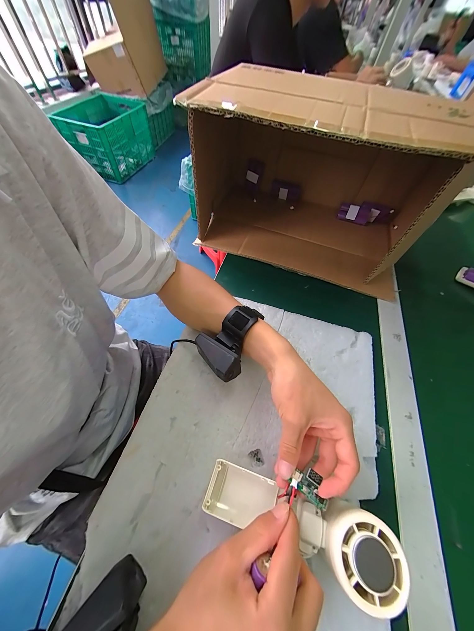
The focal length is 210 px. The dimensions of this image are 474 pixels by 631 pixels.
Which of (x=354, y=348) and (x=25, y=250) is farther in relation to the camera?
(x=354, y=348)

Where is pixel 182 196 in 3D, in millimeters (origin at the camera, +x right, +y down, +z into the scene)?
(-489, -1059, 1858)

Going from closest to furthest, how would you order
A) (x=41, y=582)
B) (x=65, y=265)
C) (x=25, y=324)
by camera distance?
(x=25, y=324)
(x=65, y=265)
(x=41, y=582)

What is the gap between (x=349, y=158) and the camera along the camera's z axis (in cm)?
46.0

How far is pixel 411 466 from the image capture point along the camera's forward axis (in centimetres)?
25.1

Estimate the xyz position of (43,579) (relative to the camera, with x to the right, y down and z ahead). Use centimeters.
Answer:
(-63.6, 86.8, 68.4)

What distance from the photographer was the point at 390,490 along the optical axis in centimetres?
23.7

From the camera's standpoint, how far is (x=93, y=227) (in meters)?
0.210

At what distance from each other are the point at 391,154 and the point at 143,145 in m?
2.336

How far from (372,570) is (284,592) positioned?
7.5 cm

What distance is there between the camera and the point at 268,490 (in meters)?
0.209

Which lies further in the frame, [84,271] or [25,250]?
[84,271]

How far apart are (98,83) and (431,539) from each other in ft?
9.907

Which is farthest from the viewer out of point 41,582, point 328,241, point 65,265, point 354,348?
point 41,582

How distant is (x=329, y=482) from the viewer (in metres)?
0.185

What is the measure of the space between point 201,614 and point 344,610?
0.453ft

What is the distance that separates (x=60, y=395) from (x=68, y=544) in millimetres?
318

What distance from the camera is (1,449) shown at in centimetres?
17.9

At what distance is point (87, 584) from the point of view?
180 mm

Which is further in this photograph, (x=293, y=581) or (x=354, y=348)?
(x=354, y=348)

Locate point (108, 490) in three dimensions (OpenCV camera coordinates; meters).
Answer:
(-0.130, 0.178, 0.211)

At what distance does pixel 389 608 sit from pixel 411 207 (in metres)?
0.615

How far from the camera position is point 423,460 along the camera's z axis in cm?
25.2
